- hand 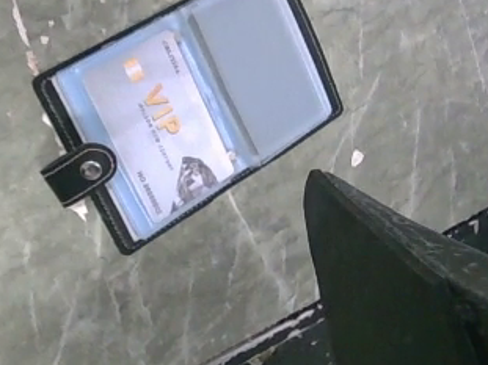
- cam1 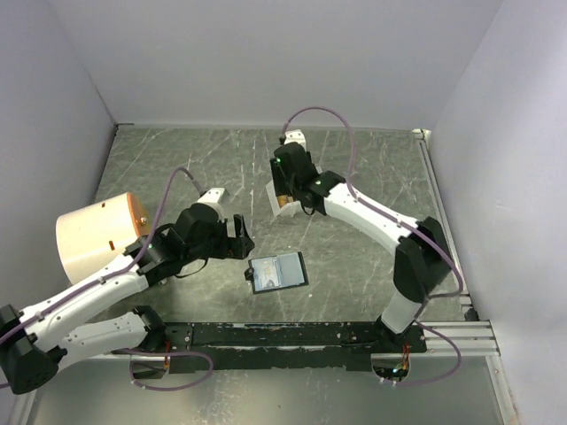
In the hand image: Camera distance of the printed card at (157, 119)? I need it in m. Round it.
0.32

